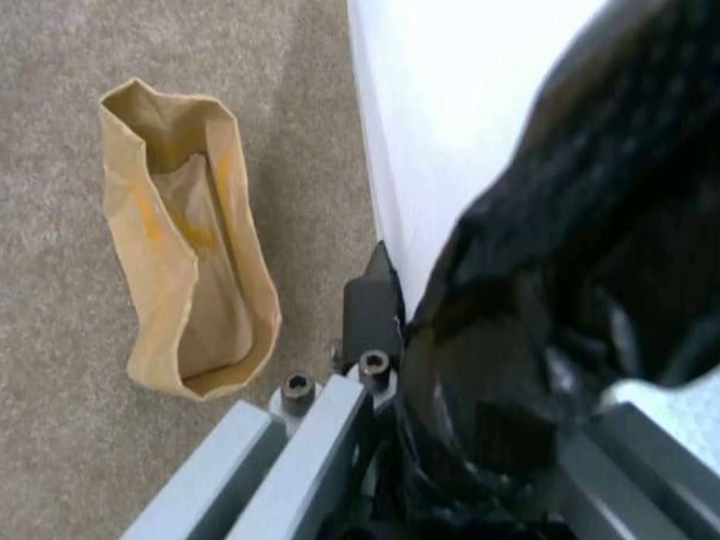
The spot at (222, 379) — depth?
25.3 cm

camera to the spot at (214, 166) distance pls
28.7 cm

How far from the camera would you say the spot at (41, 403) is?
25.7 cm

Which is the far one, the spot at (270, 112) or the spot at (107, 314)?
the spot at (270, 112)

